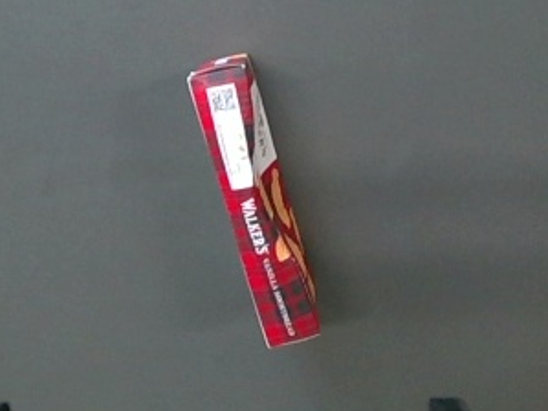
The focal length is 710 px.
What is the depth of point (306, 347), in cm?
64.3
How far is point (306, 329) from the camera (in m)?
0.53
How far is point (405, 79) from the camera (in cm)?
58.4
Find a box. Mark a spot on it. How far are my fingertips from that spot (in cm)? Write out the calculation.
Where the fingertips would meet: pixel (214, 404), depth ≈ 16.3 cm
Box: pixel (255, 200), depth ≈ 50.0 cm
Forward = object depth - fingertip depth = 50.0 - 16.3 = 33.7 cm
Right of the fingertips ≈ 0.4 cm
Down from the fingertips ≈ -3.5 cm
Total distance = sqrt(forward^2 + right^2 + down^2) = sqrt(33.7^2 + 0.4^2 + (-3.5)^2) = 33.9 cm
